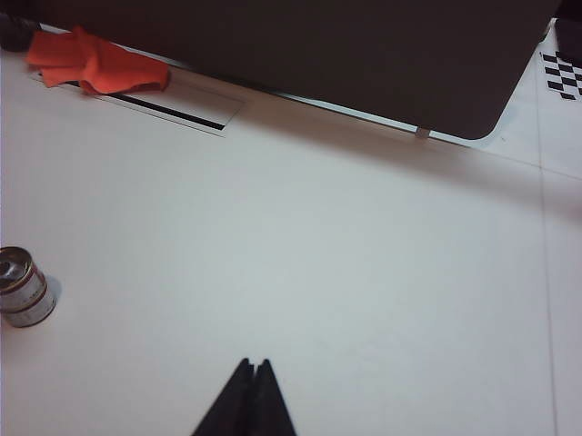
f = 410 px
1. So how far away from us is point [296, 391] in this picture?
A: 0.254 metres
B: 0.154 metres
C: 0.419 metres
C
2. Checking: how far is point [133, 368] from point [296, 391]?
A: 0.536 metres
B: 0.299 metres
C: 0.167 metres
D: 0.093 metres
C
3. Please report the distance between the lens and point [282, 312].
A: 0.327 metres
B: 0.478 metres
B
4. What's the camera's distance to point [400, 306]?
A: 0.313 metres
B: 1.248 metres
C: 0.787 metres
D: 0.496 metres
D
